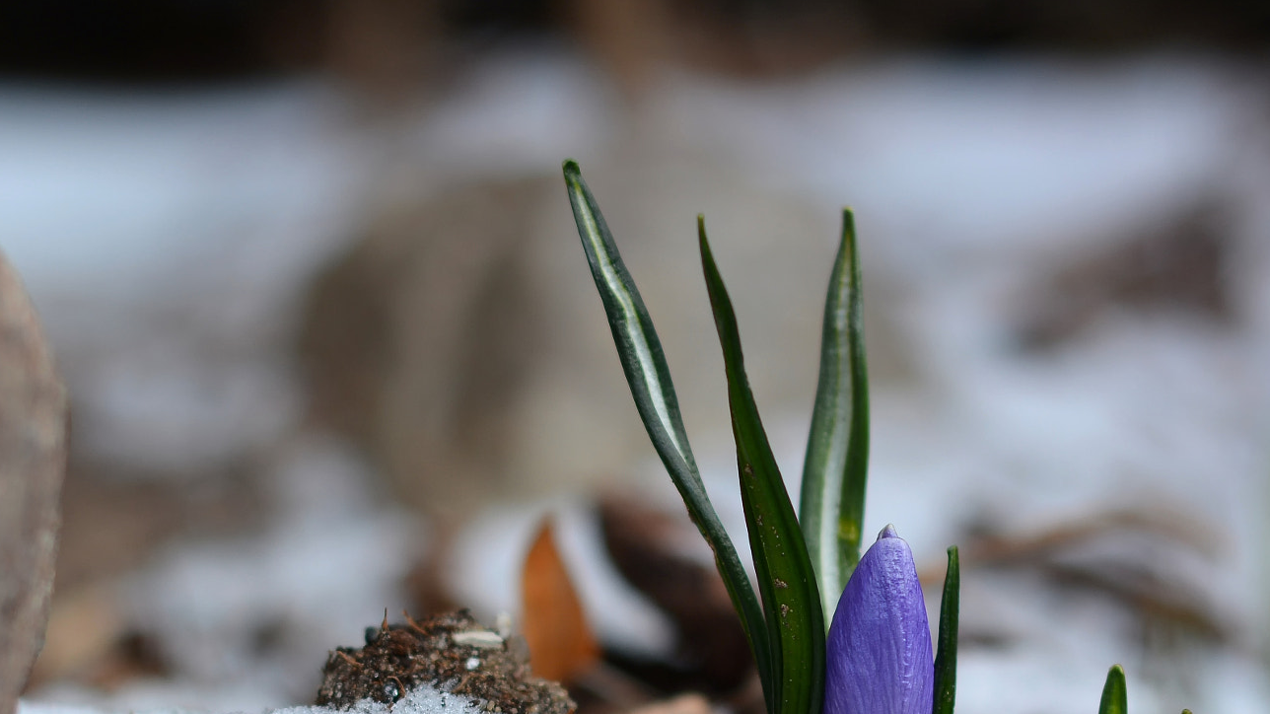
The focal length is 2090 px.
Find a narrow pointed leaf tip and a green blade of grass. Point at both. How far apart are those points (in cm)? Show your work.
Narrow pointed leaf tip: at (839, 432), depth ≈ 23.2 cm
Green blade of grass: at (776, 579), depth ≈ 21.2 cm
Gap in the image plane ≈ 1.9 cm
Depth gap = 23.2 - 21.2 = 2.0 cm
Straight-line distance = sqrt(gap in the image plane^2 + depth gap^2) = sqrt(1.9^2 + 2.0^2) = 2.8 cm
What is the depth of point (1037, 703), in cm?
31.4
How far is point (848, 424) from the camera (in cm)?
23.1
